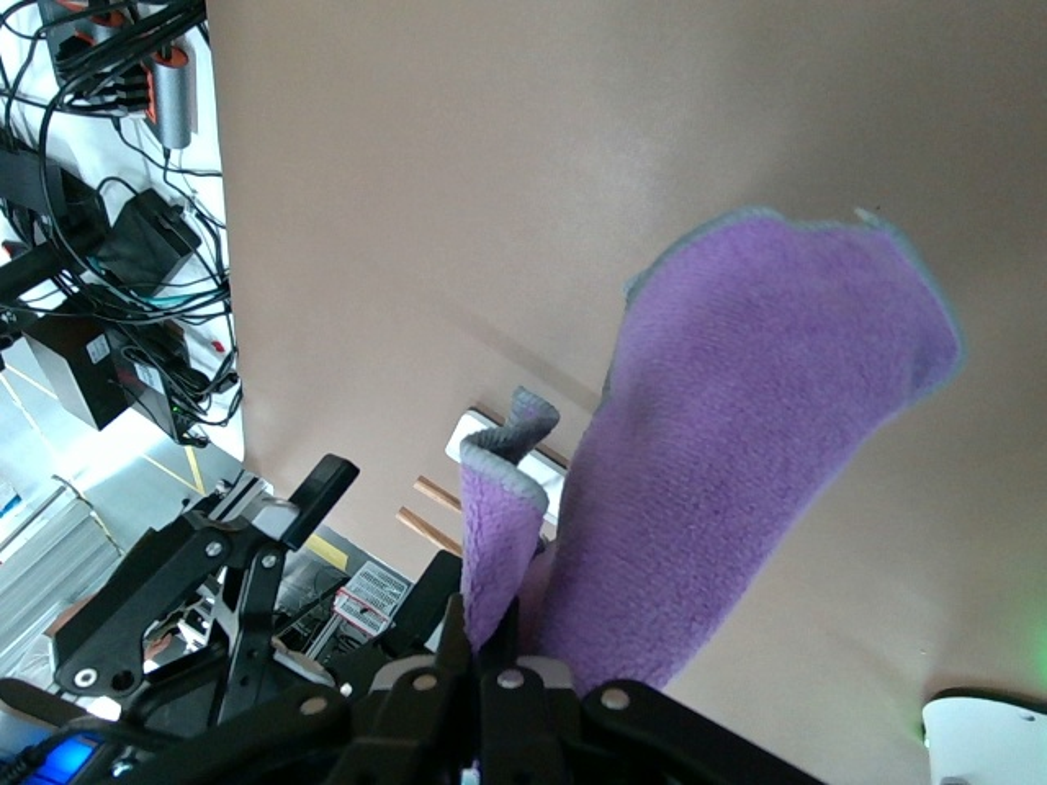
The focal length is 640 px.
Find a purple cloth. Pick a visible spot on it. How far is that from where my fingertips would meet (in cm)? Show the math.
Where the fingertips would meet: pixel (485, 625), depth ≈ 16.4 cm
Purple cloth: pixel (776, 339), depth ≈ 17.0 cm
Ahead = object depth − fingertip depth = 17.0 − 16.4 = 0.6 cm
Right of the fingertips ≈ 7.8 cm
Down from the fingertips ≈ -7.5 cm
Total distance = √(ahead² + right² + down²) = √(0.6² + 7.8² + (-7.5)²) = 10.8 cm
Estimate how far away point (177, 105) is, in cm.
58.3
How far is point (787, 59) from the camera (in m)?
0.350
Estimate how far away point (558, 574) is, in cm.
15.8
